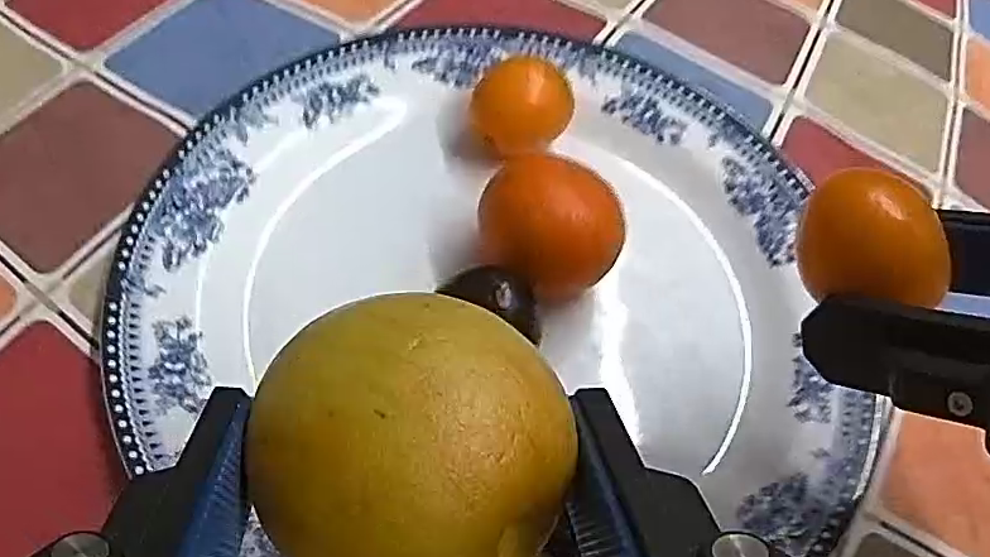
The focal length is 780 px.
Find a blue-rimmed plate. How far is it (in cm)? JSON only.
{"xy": [336, 186], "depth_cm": 23.5}
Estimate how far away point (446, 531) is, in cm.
8.6
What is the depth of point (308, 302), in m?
0.209
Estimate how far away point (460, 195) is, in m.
0.236
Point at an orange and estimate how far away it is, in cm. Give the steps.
Pixel: (553, 220)
Opposite edges: (490, 179), (612, 264)
Apparent size = √((612 - 490)² + (264 - 179)²) = 149 px
Real size ≈ 3.9 cm
Distance from the camera = focal length × real size / apparent size = 780 × 3.9 / 149 = 20.4 cm
